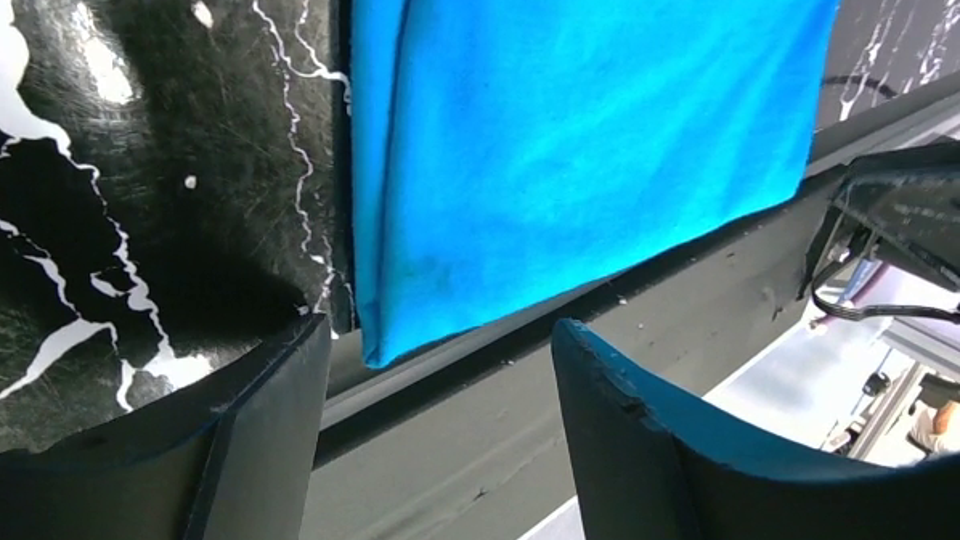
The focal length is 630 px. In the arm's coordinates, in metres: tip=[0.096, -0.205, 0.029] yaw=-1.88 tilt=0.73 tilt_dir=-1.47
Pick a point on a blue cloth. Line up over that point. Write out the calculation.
Blue cloth: pixel (591, 34)
Spot straight below the gripper: (420, 312)
Offset right in the image ≈ 0.050 m
Offset up in the image ≈ 0.060 m
Image right, in the arm's axes = (cos(yaw), sin(yaw)) = (cos(-1.88), sin(-1.88)) = (-0.304, -0.953)
Image up, in the arm's axes = (-sin(yaw), cos(yaw)) = (0.953, -0.304)
Move = offset right × image right + offset up × image up = 0.050 × (-0.304, -0.953) + 0.060 × (0.953, -0.304) = (0.042, -0.066) m
Target = tip + move = (0.096, -0.205) + (0.042, -0.066) = (0.138, -0.271) m
Length of the move = √(0.042² + (-0.066)²) = 0.078 m
Lined up before the move (within 0.02 m)? 0.078 ≥ 0.02, so no
